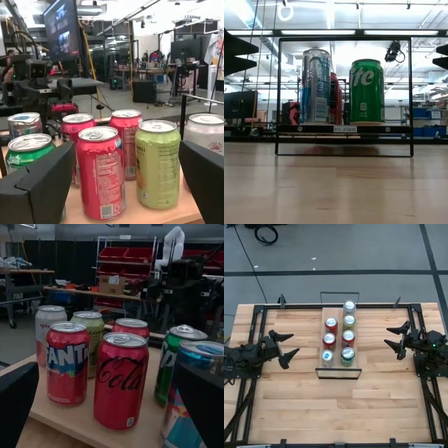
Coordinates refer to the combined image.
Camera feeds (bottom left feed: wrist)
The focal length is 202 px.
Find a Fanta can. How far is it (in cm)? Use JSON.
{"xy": [66, 362], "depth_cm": 28.2}
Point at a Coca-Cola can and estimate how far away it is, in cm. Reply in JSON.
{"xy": [120, 379], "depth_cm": 23.8}
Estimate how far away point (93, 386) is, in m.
0.379
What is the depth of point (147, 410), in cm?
32.1
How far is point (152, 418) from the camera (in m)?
0.302
